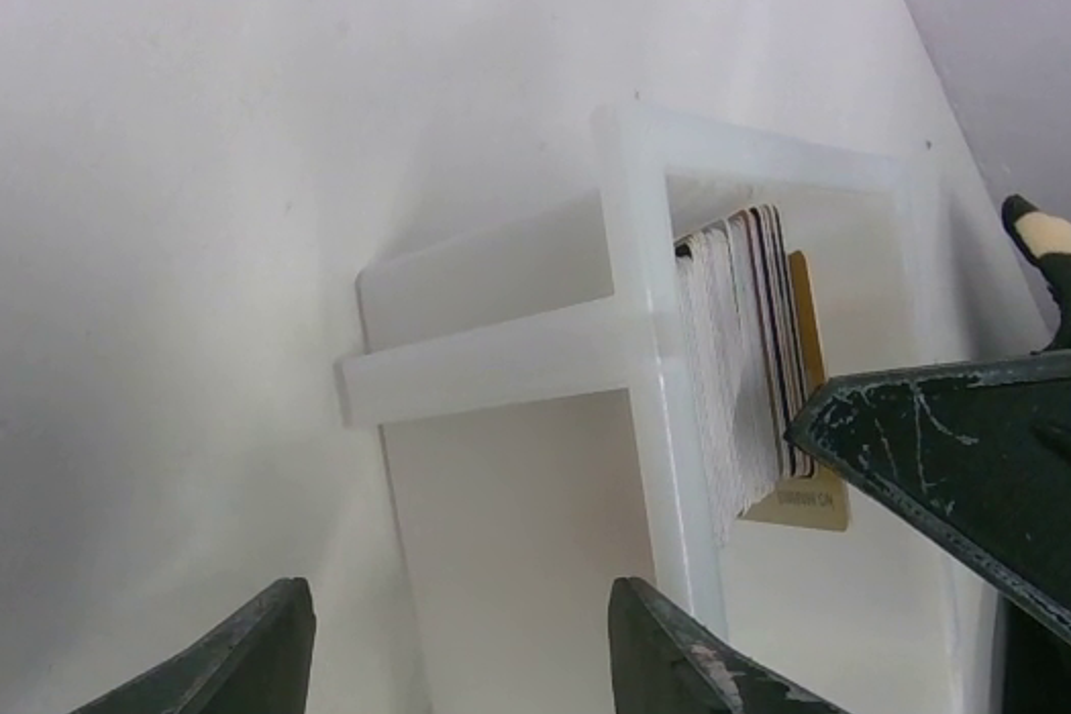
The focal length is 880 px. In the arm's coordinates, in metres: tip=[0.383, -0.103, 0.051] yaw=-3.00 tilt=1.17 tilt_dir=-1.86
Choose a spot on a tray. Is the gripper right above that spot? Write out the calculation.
Tray: pixel (511, 362)
Where the gripper would land: (313, 595)
Error right in the image ≈ 0.006 m
Error up in the image ≈ 0.040 m
Image right, in the arm's axes = (cos(yaw), sin(yaw)) = (cos(-3.00), sin(-3.00)) = (-0.990, -0.141)
Image up, in the arm's axes = (-sin(yaw), cos(yaw)) = (0.141, -0.990)
Move = error right * image right + error up * image up = 0.006 * (-0.990, -0.141) + 0.040 * (0.141, -0.990) = (0.000, -0.040) m
Target = tip + move = (0.383, -0.103) + (0.000, -0.040) = (0.383, -0.143) m
Length of the move = sqrt(0.000^2 + (-0.040)^2) = 0.040 m
Lined up (within 0.02 m)? 0.040 >= 0.02, so no
